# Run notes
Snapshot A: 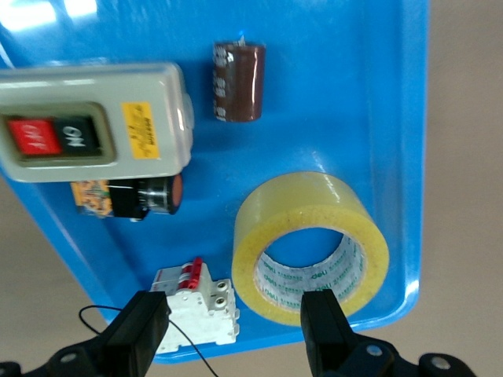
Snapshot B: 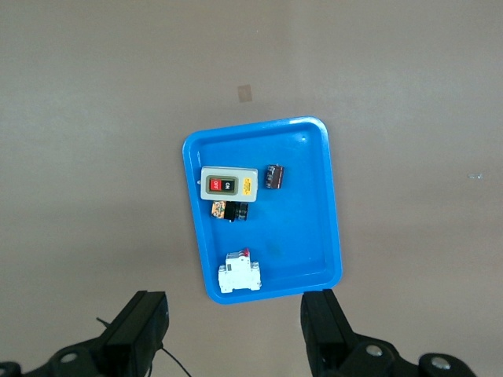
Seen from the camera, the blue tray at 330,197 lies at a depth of 559 mm.
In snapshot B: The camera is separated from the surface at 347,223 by 597 mm.
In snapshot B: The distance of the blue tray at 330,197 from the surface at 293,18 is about 329 mm.
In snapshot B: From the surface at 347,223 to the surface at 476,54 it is 390 mm.
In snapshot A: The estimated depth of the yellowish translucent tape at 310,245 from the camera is 261 mm.
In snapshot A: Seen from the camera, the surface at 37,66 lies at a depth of 186 mm.
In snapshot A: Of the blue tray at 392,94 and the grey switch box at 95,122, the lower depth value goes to the grey switch box.
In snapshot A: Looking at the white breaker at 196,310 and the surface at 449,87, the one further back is the white breaker at 196,310.
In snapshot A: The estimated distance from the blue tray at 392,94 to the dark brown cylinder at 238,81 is 92 mm.
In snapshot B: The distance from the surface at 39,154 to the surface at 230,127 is 361 mm.
